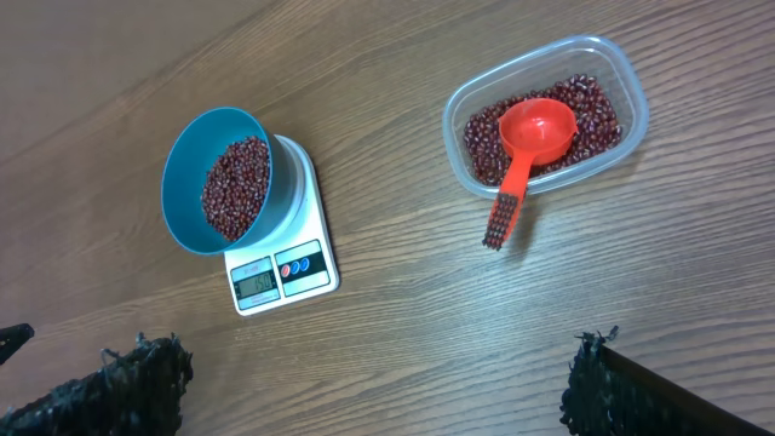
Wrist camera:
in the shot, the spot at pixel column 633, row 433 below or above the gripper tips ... below
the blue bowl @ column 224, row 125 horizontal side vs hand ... left
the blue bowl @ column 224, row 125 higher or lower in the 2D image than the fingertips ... higher
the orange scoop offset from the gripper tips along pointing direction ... 292mm
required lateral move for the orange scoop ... right
